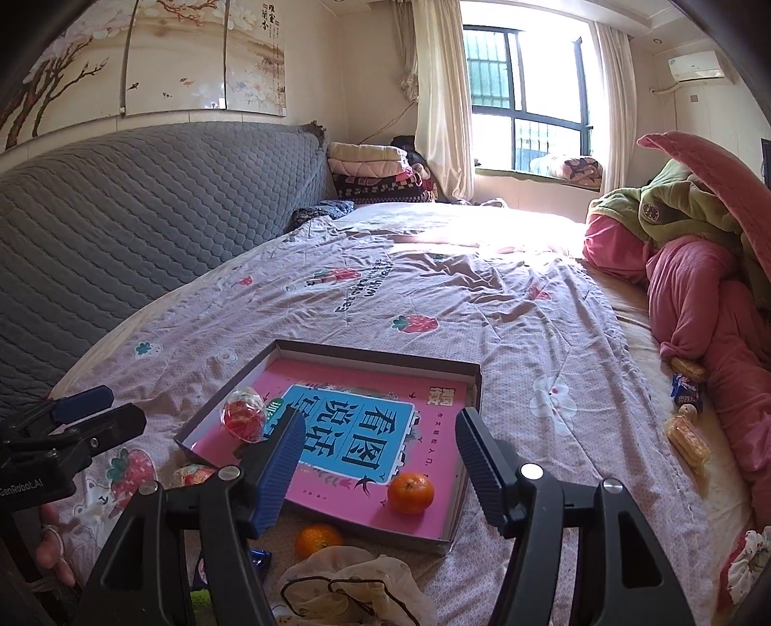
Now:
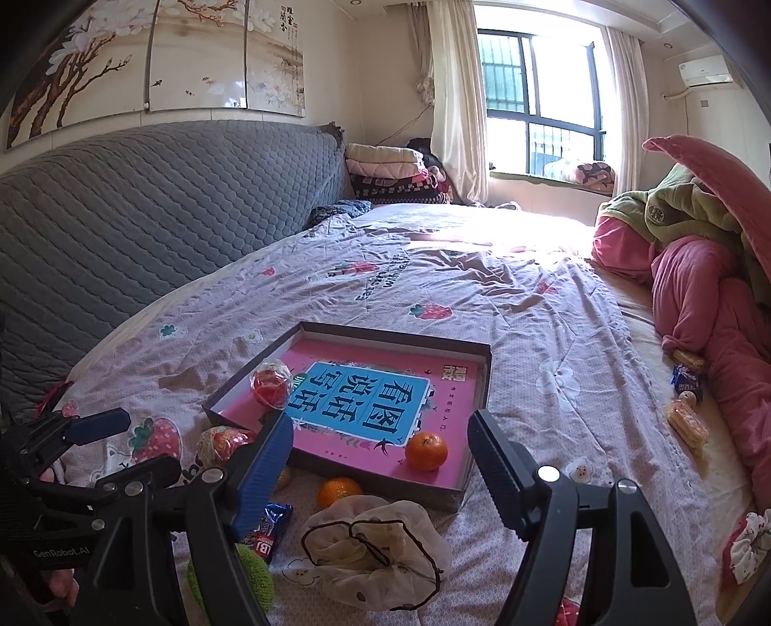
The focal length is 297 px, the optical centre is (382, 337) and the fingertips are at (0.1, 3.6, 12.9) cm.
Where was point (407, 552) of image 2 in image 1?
[390, 611]
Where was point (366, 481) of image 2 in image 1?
[347, 528]
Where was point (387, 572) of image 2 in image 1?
[371, 623]
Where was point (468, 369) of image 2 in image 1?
[456, 391]
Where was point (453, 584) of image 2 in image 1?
out of view
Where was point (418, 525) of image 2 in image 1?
[400, 583]
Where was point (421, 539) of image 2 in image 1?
[404, 599]
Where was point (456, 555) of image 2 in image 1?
[444, 603]
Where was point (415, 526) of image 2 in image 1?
[397, 584]
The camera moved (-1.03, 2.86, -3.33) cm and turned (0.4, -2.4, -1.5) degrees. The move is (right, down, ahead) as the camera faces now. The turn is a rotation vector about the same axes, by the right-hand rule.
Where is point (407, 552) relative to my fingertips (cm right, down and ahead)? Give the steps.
Match in image 1: (390, 611)
Lens distortion: too large to triangulate
Depth by eye ~ 15.1 cm
Right of the camera ~ 1.5 cm
Down from the camera ~ 13.6 cm
Offset = (right, down, depth) - fingertips = (1.5, 13.6, 15.1) - (0.1, 3.6, 12.9) = (1.4, 10.0, 2.2) cm
Between the fingers? no
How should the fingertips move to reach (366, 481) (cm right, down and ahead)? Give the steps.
Match in image 1: (347, 528)
Lens distortion: too large to triangulate
Depth by eye ~ 23.0 cm
Right of the camera ~ -1.3 cm
Down from the camera ~ 12.3 cm
Offset = (right, down, depth) - fingertips = (-1.3, 12.3, 23.0) - (0.1, 3.6, 12.9) = (-1.4, 8.7, 10.1) cm
Between the fingers? no
